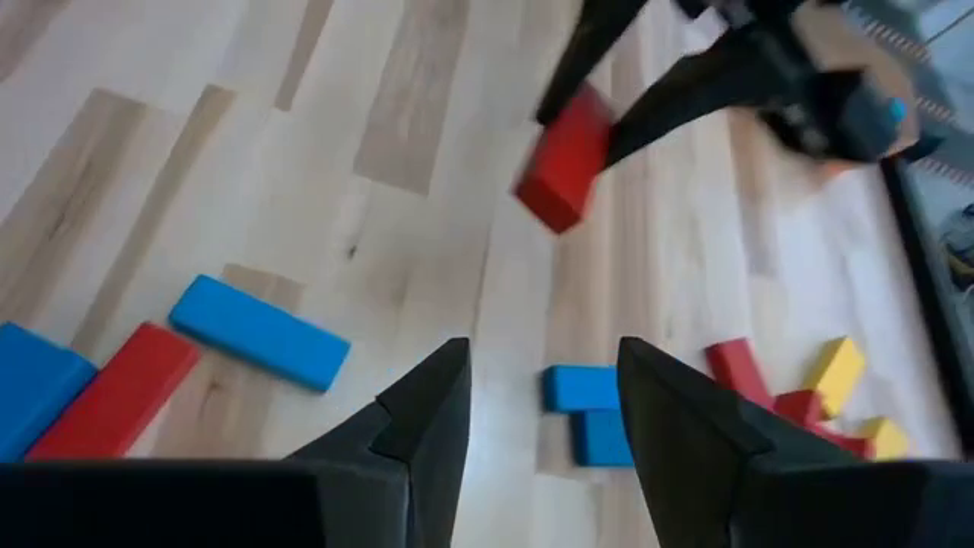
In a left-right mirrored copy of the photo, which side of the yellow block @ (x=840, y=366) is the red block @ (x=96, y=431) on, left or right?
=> right
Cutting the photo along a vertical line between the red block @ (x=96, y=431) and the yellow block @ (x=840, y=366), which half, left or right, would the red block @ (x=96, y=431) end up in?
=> left
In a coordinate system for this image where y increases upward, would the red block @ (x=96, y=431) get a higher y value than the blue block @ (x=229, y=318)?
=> no
